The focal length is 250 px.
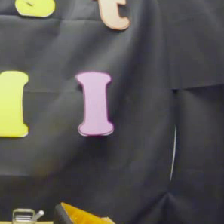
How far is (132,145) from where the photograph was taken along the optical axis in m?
1.063

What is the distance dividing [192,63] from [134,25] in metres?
0.345

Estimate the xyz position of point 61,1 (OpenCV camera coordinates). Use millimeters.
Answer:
(-186, -588, 1047)

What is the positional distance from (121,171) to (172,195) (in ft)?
1.047

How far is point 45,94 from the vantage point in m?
0.944

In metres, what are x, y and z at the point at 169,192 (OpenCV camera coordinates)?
(0.312, 0.418, 1.123)

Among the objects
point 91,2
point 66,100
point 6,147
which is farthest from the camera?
point 91,2

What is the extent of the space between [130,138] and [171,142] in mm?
227

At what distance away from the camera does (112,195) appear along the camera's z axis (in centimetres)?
99.8

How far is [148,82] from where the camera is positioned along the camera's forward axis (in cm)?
113.7

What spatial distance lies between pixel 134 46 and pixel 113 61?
150 mm

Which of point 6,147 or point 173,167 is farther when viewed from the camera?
point 173,167

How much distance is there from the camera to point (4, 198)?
2.663ft

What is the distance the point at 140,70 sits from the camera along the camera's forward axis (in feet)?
3.723

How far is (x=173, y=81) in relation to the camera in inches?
46.67

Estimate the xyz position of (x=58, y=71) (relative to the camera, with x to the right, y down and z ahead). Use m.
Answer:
(-0.212, -0.186, 0.982)

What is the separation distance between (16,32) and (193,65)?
31.78 inches

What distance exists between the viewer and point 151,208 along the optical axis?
109.9 centimetres

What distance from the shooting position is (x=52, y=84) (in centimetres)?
96.3

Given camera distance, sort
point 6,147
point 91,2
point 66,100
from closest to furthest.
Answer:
1. point 6,147
2. point 66,100
3. point 91,2

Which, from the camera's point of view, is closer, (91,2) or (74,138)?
(74,138)

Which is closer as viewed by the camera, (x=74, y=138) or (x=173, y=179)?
(x=74, y=138)

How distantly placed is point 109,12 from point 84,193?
3.075 ft
